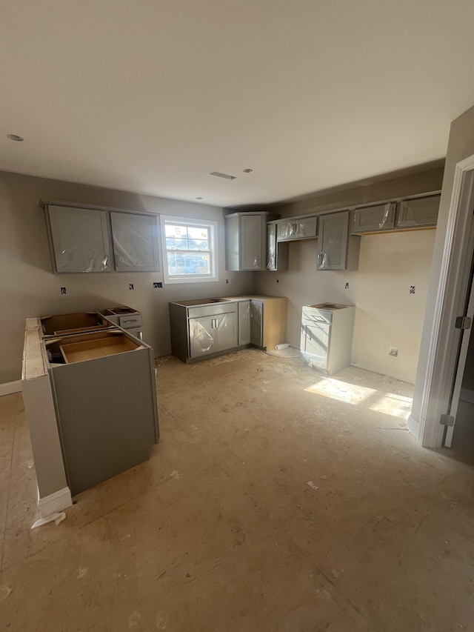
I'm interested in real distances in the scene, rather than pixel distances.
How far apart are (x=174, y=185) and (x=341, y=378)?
3.43m

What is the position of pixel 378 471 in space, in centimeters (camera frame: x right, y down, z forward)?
(106, 117, 193)

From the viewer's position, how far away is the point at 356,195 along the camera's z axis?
11.7 feet

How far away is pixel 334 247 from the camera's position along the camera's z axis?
11.9 ft

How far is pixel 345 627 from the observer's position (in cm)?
109

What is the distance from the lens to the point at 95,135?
2.06 meters

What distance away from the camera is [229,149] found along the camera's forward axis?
7.60 feet

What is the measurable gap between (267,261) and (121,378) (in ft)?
11.0

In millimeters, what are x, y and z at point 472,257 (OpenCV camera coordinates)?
(1715, -427, 1874)

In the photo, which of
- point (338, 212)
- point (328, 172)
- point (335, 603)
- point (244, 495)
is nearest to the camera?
point (335, 603)

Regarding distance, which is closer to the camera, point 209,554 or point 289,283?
point 209,554

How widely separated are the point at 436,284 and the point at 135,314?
3353 mm

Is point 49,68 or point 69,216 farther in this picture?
point 69,216

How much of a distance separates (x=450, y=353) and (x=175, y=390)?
2.78 metres

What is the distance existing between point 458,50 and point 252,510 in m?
2.77

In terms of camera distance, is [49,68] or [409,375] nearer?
[49,68]

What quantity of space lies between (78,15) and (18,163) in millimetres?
2248

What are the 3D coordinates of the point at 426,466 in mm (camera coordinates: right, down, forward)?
(1463, 1158, 1979)

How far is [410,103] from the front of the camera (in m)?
1.70

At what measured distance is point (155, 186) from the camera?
3.43 metres

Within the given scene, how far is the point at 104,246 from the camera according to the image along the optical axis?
3369 mm

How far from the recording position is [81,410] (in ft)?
5.57

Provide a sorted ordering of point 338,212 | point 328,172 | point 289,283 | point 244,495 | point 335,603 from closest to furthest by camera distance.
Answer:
point 335,603 → point 244,495 → point 328,172 → point 338,212 → point 289,283
